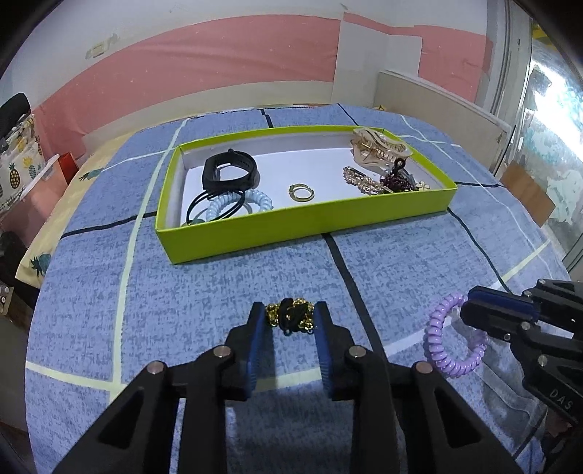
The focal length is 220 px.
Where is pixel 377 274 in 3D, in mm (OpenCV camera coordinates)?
(63, 17, 149)

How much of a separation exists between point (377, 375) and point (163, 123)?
1.550m

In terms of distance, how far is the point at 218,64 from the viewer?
89.6cm

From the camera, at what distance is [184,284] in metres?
0.138

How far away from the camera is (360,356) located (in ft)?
0.237

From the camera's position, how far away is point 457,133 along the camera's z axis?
69.2 centimetres

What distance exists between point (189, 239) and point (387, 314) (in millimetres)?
135

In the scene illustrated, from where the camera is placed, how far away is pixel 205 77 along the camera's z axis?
93.7 centimetres

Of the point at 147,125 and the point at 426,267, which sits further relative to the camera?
the point at 147,125

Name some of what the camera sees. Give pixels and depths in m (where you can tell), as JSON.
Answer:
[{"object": "lilac spiral hair tie", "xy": [454, 337]}, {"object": "blue checked bedspread", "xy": [218, 276], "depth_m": 0.144}, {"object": "lime-green shallow cardboard tray", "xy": [302, 227], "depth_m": 0.156}, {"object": "small black-and-gold chain trinket", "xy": [290, 319]}, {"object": "black wristband", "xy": [229, 173], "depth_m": 0.225}, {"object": "gold ring", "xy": [301, 191]}]

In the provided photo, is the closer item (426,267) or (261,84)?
(426,267)

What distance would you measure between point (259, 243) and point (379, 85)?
5.073ft

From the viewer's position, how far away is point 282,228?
151 mm

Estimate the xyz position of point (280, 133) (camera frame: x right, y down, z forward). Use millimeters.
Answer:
(-10, -141, 244)

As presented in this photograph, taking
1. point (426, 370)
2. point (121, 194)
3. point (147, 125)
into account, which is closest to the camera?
point (426, 370)

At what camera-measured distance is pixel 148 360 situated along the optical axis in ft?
0.338

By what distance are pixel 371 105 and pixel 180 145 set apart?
1.510 metres

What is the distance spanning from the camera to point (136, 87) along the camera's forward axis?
0.830m
